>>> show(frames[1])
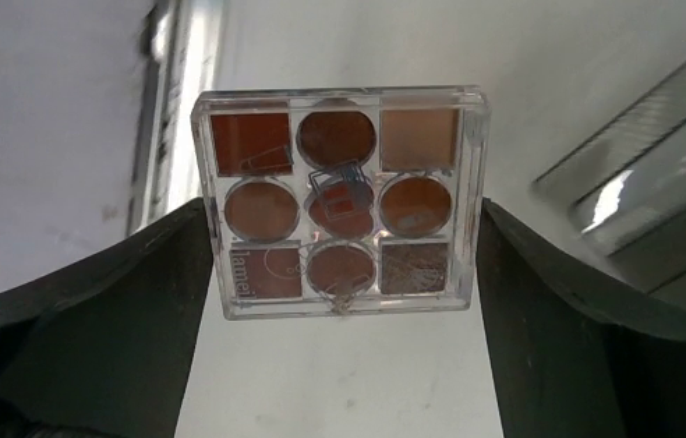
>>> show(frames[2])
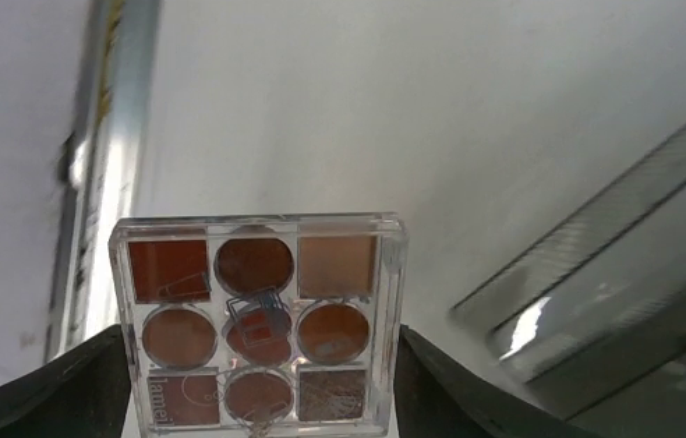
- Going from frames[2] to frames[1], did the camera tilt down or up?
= down
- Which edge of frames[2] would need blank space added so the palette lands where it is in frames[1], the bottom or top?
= bottom
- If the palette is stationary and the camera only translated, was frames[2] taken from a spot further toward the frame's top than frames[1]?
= yes
